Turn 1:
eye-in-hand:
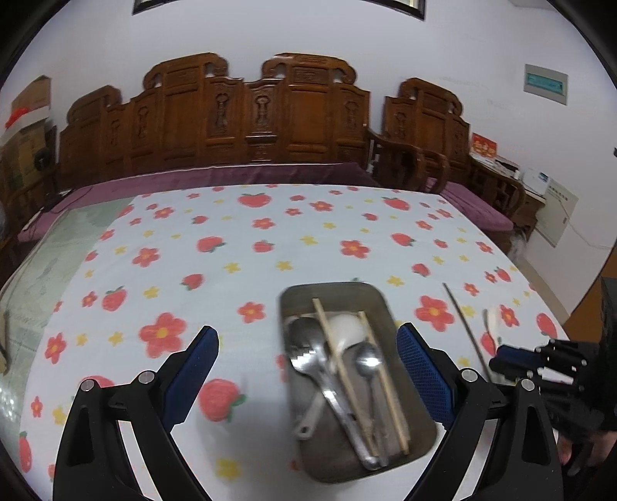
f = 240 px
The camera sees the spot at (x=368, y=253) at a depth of 420 millimetres.
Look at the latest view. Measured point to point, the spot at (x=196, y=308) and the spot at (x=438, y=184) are 922 millimetres apart.
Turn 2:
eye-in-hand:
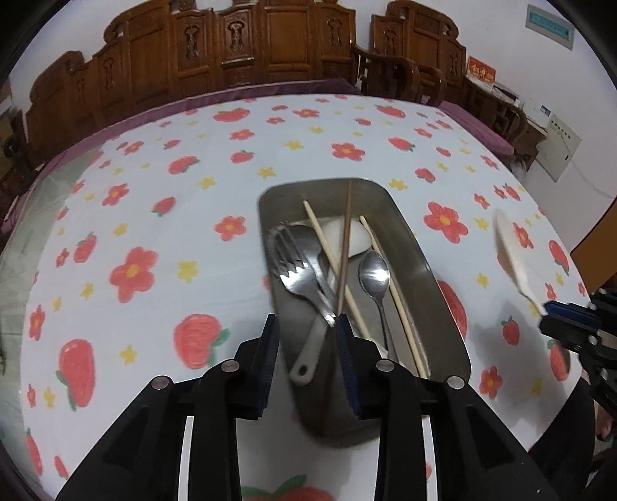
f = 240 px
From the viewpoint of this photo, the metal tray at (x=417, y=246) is 178 millimetres away.
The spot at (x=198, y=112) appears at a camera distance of 439 millimetres.
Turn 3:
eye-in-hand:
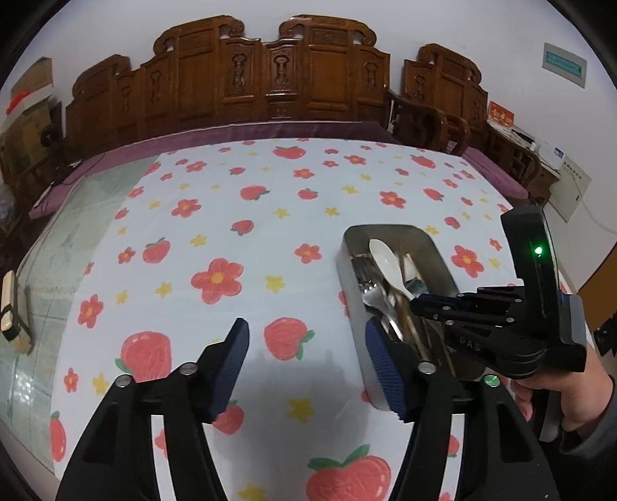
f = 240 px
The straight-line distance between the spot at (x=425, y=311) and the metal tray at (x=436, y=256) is 95 millimetres.
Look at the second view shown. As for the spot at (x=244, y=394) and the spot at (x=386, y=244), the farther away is the spot at (x=386, y=244).
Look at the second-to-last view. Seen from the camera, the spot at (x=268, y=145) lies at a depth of 341 millimetres.
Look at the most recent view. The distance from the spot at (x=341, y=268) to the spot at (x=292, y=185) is 221 millimetres.
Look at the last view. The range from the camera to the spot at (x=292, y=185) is 431 millimetres.
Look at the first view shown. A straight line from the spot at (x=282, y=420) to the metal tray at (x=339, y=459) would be 70 millimetres long.
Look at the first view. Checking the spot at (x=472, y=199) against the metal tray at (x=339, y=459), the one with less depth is the metal tray at (x=339, y=459).
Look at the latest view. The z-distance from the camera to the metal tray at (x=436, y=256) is 268 millimetres.
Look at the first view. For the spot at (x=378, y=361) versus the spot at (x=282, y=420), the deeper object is the spot at (x=378, y=361).
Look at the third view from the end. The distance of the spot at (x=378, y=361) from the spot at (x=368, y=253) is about 226 millimetres.
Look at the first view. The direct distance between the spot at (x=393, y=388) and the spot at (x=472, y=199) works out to 1287 millimetres.
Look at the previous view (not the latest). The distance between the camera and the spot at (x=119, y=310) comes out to 183 millimetres.
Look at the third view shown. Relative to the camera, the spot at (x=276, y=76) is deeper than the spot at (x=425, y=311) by 730 millimetres.
